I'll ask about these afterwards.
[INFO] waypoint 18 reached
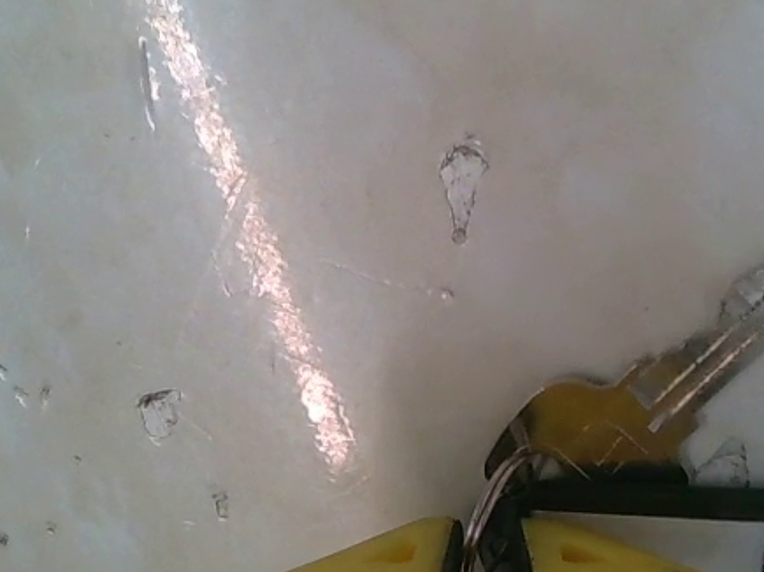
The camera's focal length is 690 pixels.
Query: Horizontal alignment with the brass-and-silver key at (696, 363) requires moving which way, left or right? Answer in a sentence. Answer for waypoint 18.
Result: Aligning the TCP with the brass-and-silver key at (696, 363) requires a shift to the right.
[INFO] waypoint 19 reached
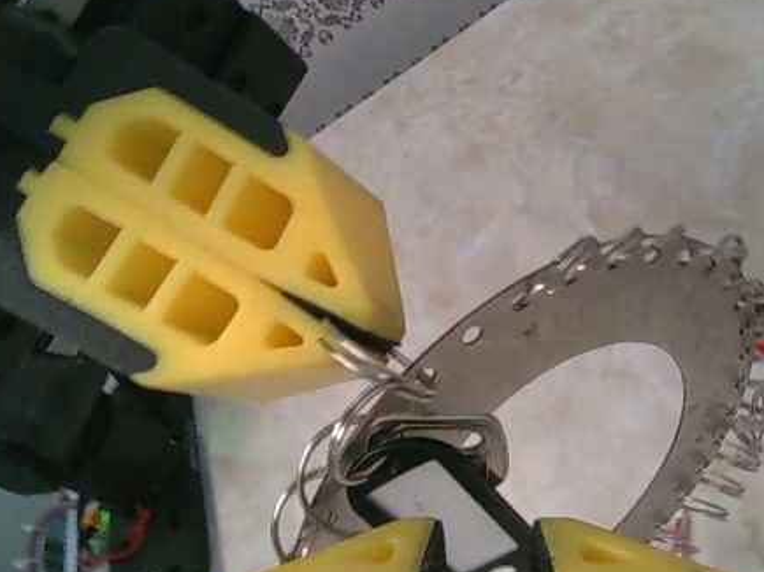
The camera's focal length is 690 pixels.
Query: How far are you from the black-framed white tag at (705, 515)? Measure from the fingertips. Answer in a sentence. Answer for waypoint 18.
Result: The gap between the jaw tips and the black-framed white tag at (705, 515) is about 29 millimetres.
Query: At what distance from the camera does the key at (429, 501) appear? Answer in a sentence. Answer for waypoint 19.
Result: The z-distance from the camera to the key at (429, 501) is 140 millimetres.
